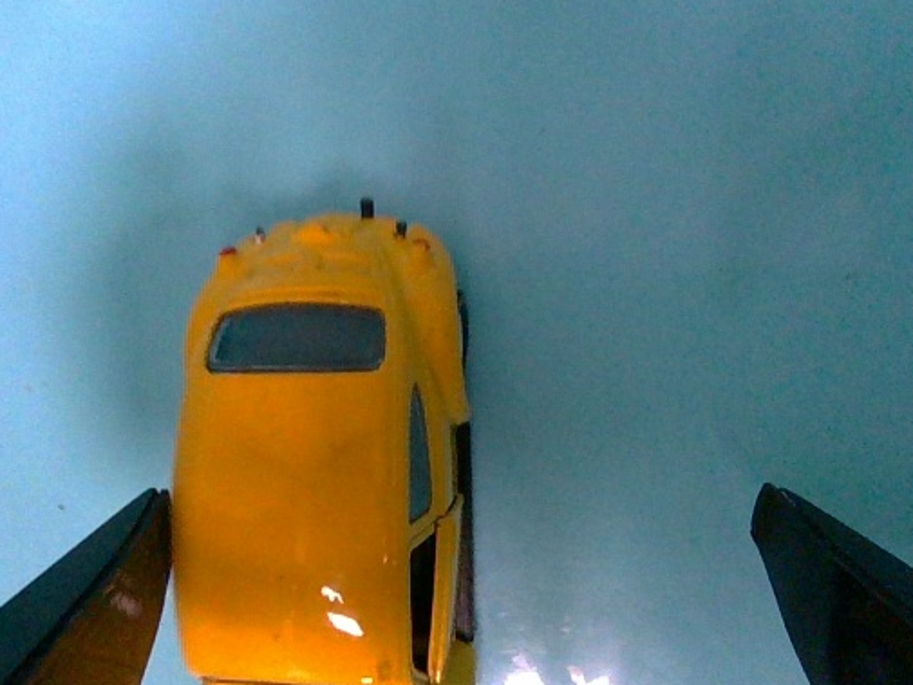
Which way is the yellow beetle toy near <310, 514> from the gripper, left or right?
left
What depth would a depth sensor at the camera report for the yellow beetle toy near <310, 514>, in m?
0.087 meters
